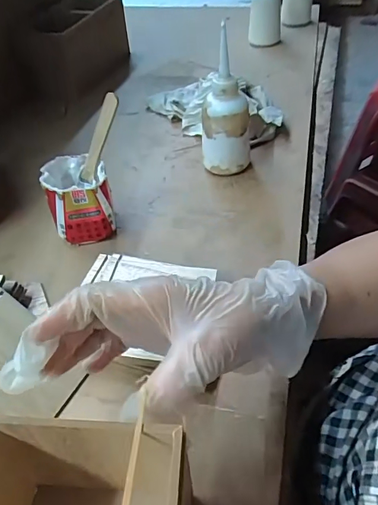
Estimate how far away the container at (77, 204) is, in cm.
46.5
